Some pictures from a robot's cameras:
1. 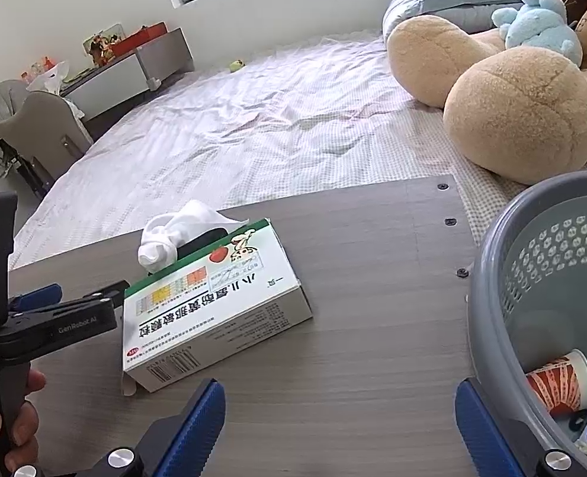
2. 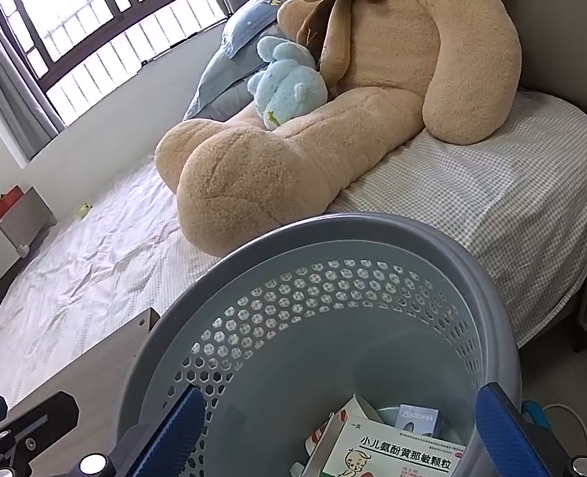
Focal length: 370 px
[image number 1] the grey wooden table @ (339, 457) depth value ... 15 centimetres
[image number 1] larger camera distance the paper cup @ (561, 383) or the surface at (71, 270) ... The surface at (71, 270)
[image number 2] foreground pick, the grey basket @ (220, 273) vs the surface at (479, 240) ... The grey basket @ (220, 273)
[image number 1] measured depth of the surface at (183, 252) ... 29 centimetres
